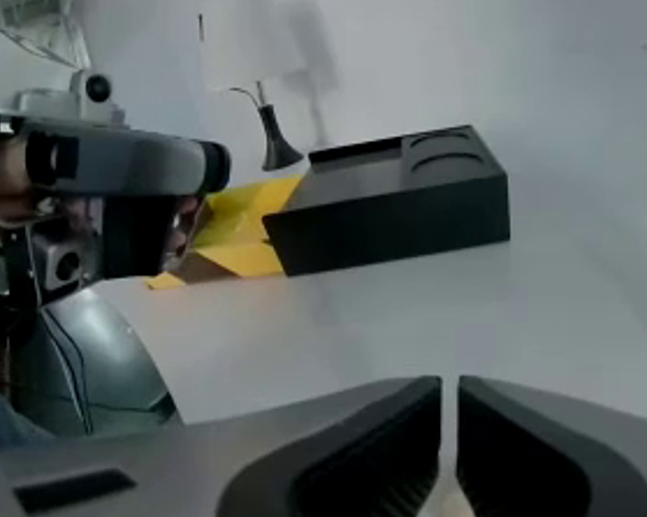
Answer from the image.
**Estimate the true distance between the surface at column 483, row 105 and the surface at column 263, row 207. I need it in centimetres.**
40.6 cm

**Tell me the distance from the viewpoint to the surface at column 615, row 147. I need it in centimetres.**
36.3 cm

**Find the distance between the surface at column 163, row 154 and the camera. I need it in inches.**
6.1 in

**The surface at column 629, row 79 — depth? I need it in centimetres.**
29.9 cm

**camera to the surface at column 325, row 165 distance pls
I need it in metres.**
0.517 m

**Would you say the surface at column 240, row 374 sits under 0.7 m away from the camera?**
Yes

